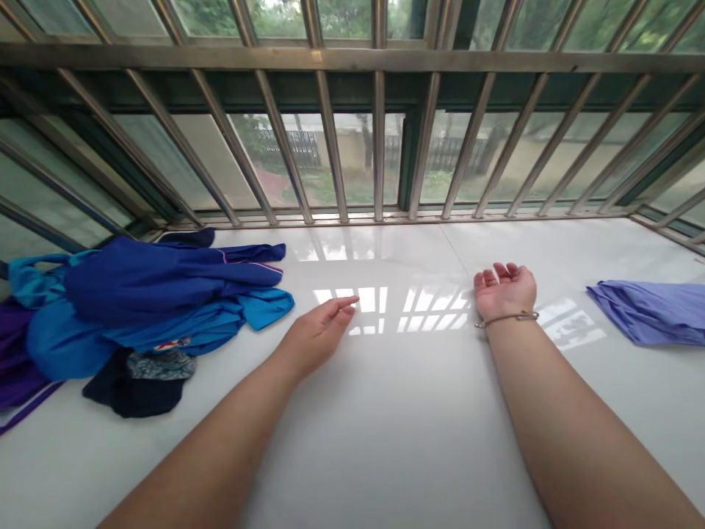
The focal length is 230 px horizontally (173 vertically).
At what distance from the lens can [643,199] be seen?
1.910ft

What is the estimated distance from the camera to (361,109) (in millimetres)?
450

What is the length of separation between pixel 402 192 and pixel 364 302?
750mm

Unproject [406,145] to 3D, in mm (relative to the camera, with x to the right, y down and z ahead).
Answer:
(135, -387, 531)

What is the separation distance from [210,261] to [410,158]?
53.1 cm

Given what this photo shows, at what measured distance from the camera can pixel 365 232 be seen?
70.4 cm

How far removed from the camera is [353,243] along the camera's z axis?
76.6 centimetres

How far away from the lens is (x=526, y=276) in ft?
1.154

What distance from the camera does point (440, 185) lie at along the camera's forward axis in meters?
4.101

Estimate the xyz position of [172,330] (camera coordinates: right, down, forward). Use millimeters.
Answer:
(-253, 124, 369)

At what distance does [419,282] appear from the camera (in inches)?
41.92

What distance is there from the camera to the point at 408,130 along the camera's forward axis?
1.646ft

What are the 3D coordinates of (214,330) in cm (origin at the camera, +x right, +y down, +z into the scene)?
(-21.6, 13.8, 40.2)

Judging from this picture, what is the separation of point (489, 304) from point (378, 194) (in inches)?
17.20

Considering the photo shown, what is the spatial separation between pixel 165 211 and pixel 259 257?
0.399m

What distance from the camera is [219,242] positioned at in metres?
0.652
